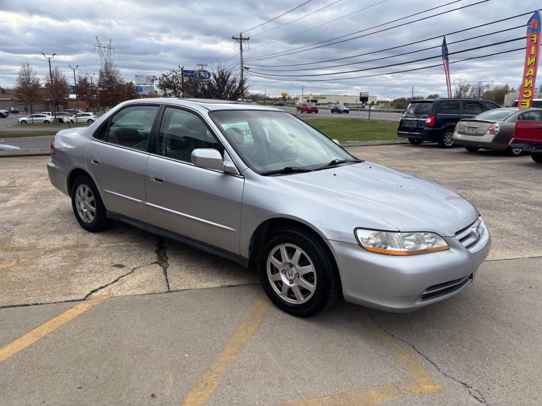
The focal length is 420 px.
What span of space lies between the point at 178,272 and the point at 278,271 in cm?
122

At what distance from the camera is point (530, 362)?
2.71m

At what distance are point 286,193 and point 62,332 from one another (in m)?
1.88

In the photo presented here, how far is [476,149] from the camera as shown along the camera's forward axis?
14016 mm

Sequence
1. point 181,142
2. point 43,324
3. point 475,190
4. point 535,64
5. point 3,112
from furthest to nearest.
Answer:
point 3,112
point 535,64
point 475,190
point 181,142
point 43,324

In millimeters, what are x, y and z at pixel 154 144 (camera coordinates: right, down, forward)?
(-1151, -576, 4141)

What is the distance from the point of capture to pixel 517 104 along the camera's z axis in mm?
19391

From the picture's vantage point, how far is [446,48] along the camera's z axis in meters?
26.8

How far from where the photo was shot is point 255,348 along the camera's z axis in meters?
2.83

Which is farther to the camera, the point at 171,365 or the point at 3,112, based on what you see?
the point at 3,112

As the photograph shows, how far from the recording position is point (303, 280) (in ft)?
10.1

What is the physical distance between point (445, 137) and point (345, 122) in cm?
1922

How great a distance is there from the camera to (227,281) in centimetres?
385

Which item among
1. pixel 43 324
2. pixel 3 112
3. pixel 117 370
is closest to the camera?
pixel 117 370

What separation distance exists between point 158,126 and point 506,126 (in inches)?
450

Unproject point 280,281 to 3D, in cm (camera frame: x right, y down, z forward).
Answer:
(8, 62, 328)

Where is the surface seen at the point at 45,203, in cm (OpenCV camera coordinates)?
(-343, 1, 636)

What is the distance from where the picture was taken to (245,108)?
4.27 metres

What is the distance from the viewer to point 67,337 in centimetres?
289

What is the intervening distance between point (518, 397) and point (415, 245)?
1.03 m

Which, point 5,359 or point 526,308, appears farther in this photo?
point 526,308

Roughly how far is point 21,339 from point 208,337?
1.26 metres

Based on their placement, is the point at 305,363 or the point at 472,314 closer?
the point at 305,363
